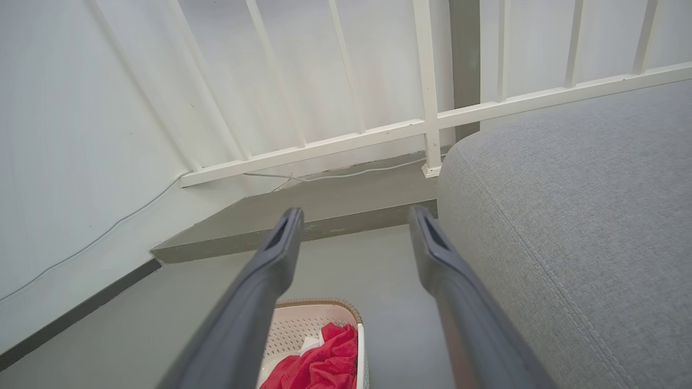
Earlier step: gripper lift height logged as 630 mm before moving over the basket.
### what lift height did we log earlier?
630 mm

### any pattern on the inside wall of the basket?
Rows of small holes

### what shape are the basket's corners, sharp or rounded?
The basket's corners are rounded.

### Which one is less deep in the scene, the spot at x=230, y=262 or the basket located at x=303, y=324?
The nearer one is the basket located at x=303, y=324.

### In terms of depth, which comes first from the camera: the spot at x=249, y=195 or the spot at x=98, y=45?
That would be the spot at x=98, y=45.

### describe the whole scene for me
The gripper's two grey fingers point out over a grey floor, with a light basket holding red and white fabric below. A grey upholstered piece of furniture is on the right, and a white railing runs along the back above a grey ledge. A thin cable runs along the white wall on the left.

